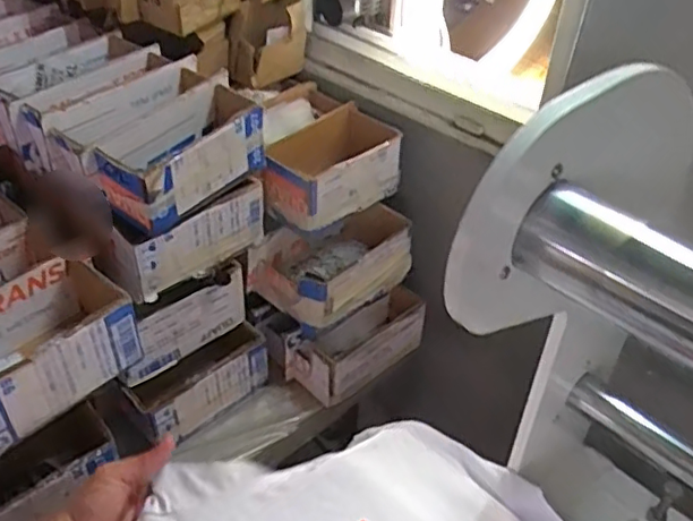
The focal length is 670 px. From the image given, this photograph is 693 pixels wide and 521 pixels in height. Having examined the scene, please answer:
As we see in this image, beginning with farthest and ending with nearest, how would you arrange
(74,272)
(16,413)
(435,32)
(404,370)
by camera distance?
1. (435,32)
2. (404,370)
3. (74,272)
4. (16,413)

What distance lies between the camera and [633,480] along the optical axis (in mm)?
707

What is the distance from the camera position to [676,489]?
62.7 centimetres

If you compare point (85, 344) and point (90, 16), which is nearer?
point (85, 344)

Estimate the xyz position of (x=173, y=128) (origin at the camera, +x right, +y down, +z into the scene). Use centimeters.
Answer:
(-16.9, -12.9, 66.0)

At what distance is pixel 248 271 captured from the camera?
0.747 meters

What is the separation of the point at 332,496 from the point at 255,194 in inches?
12.22

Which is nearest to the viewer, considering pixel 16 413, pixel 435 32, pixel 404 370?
pixel 16 413

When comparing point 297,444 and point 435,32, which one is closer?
point 297,444

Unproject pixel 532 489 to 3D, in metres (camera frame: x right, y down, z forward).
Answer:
(0.156, 0.192, 0.564)

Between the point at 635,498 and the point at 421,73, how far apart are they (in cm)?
63.8

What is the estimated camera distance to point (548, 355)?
488 mm

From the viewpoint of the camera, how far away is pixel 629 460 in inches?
27.82

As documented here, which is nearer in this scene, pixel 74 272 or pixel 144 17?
pixel 74 272

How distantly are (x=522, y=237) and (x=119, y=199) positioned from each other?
422 millimetres

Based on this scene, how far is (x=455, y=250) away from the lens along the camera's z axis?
302mm

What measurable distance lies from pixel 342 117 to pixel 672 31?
1.223 feet

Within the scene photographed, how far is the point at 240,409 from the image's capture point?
762mm

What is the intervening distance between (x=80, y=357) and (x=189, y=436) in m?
0.213

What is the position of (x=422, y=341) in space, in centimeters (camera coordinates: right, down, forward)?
(9.6, 10.2, 85.1)

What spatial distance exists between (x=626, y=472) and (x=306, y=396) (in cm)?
35.4

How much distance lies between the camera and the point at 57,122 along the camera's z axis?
61.5cm

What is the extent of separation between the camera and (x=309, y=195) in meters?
0.709
